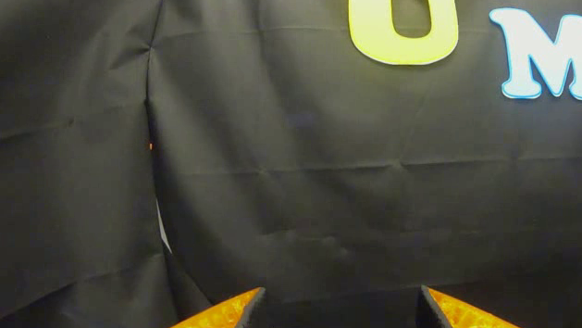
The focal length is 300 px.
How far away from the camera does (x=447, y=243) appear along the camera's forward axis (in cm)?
66.8

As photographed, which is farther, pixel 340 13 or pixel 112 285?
pixel 340 13

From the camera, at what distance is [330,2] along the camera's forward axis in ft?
2.208

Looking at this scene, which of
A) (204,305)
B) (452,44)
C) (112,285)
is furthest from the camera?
(204,305)

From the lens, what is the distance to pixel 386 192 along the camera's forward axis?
0.691 meters

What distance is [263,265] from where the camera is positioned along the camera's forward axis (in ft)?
2.393

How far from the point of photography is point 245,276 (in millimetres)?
733

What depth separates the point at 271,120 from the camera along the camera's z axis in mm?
703

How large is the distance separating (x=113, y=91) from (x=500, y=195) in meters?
0.973

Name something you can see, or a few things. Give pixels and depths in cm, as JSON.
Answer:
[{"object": "black cloth wall", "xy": [321, 185], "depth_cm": 71.0}]

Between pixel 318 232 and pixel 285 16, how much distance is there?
2.034 feet

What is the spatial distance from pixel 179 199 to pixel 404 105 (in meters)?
0.602

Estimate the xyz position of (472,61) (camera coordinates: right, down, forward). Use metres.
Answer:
(0.438, -0.306, 0.621)

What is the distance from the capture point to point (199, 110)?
686 mm

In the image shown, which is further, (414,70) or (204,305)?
(204,305)

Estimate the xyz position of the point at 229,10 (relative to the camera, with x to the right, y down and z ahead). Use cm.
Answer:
(-17.6, -44.1, 66.9)

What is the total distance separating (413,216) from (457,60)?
0.466 metres

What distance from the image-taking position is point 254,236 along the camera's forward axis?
2.375 feet
